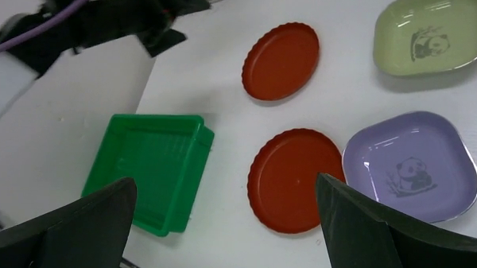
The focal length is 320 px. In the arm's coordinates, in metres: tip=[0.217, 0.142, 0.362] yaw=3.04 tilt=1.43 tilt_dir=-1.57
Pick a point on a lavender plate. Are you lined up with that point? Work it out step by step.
Lavender plate: at (410, 161)
Where the gripper would land if lowered vertically: (397, 265)
Offset right in the image ≈ 0.048 m
Offset up in the image ≈ 0.127 m
Image right, in the arm's axes = (cos(yaw), sin(yaw)) = (cos(3.04), sin(3.04)) = (-0.995, 0.101)
Image up, in the arm's axes = (-sin(yaw), cos(yaw)) = (-0.101, -0.995)
Move = offset right · image right + offset up · image up = 0.048 · (-0.995, 0.101) + 0.127 · (-0.101, -0.995) = (-0.061, -0.122) m
New position = tip + move = (0.217, 0.142) + (-0.061, -0.122) = (0.156, 0.020) m
Distance to move = √((-0.061)² + (-0.122)²) = 0.136 m
Lined up (within 0.02 m)? 0.136 ≥ 0.02, so no
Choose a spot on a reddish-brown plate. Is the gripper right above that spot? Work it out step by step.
Reddish-brown plate: at (286, 167)
Where the gripper would land if lowered vertically: (397, 265)
Offset right in the image ≈ -0.135 m
Offset up in the image ≈ 0.169 m
Image right, in the arm's axes = (cos(yaw), sin(yaw)) = (cos(3.04), sin(3.04)) = (-0.995, 0.101)
Image up, in the arm's axes = (-sin(yaw), cos(yaw)) = (-0.101, -0.995)
Move = offset right · image right + offset up · image up = -0.135 · (-0.995, 0.101) + 0.169 · (-0.101, -0.995) = (0.117, -0.182) m
New position = tip + move = (0.217, 0.142) + (0.117, -0.182) = (0.334, -0.040) m
Distance to move = √(0.117² + (-0.182)²) = 0.216 m
Lined up (within 0.02 m)? 0.216 ≥ 0.02, so no
